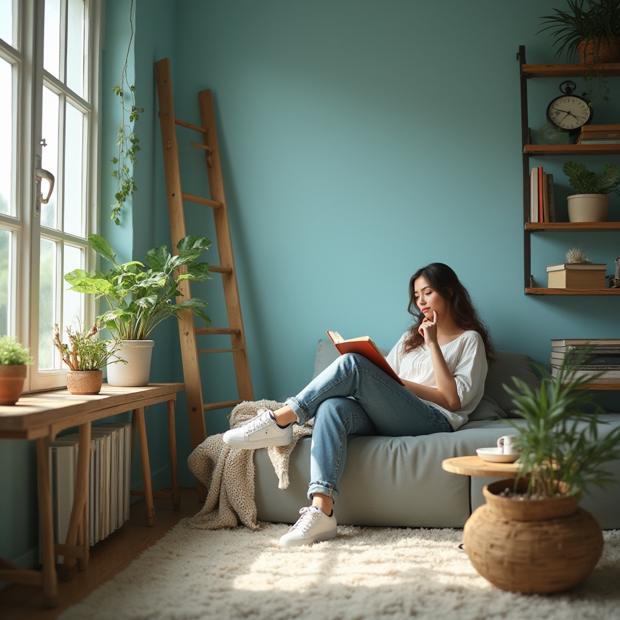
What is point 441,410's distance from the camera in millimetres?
2475

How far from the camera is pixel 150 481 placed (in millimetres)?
2445

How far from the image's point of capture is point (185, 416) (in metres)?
3.25

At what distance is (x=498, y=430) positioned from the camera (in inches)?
92.7

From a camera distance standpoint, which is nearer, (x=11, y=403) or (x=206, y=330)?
(x=11, y=403)

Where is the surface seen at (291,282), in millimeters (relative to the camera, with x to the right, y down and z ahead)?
(-96, -143, 3240)

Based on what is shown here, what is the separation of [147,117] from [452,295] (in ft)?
5.55

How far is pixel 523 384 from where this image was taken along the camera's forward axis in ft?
5.57

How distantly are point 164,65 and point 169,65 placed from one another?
2 centimetres

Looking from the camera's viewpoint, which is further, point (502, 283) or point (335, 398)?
point (502, 283)

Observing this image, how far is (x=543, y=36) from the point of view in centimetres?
311

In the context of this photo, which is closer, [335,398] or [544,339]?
[335,398]

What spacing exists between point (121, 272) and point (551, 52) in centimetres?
234

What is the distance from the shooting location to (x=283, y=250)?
10.7 ft

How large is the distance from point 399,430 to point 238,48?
218 cm

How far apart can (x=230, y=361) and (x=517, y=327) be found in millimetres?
1472

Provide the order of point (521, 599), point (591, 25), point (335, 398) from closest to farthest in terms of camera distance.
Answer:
point (521, 599)
point (335, 398)
point (591, 25)

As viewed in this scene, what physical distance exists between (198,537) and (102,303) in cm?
111

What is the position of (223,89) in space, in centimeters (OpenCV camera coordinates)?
(-46, -117, 331)

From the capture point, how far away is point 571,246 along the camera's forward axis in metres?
3.06

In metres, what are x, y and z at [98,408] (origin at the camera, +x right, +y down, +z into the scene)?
(-0.67, 0.31, 1.98)

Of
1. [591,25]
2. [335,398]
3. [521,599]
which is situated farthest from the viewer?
[591,25]

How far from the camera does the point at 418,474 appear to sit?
2309mm
